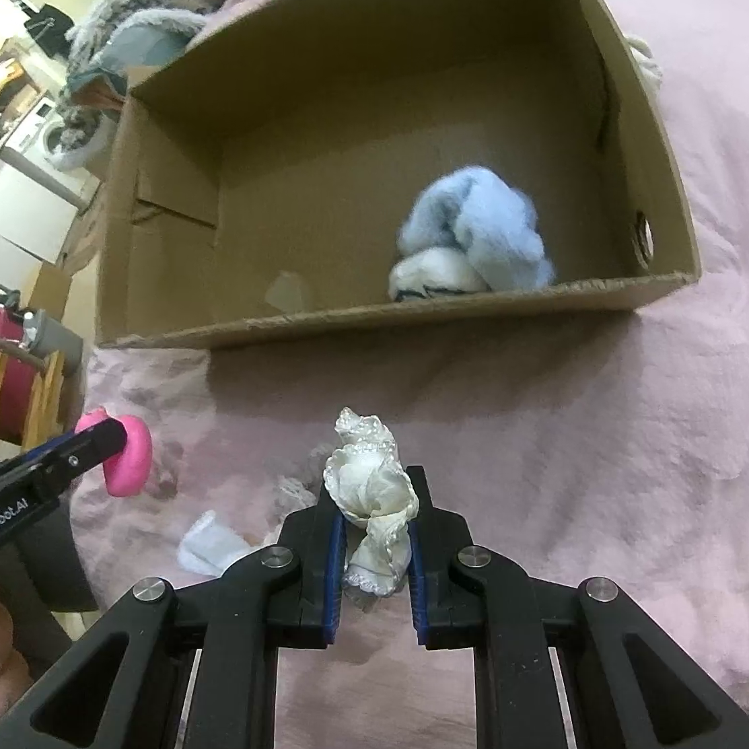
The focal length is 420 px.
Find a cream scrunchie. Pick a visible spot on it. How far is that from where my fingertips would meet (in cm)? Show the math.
Where the fingertips would meet: at (379, 488), depth ≈ 12.9 cm
Cream scrunchie: at (373, 487), depth ≈ 9.7 cm
Forward = object depth - fingertip depth = 9.7 - 12.9 = -3.2 cm
Right of the fingertips ≈ -0.2 cm
Down from the fingertips ≈ -0.9 cm
Distance = √(forward² + right² + down²) = √((-3.2)² + (-0.2)² + (-0.9)²) = 3.3 cm
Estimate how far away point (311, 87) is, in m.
0.233
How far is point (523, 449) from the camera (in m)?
0.173
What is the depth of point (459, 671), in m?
0.135
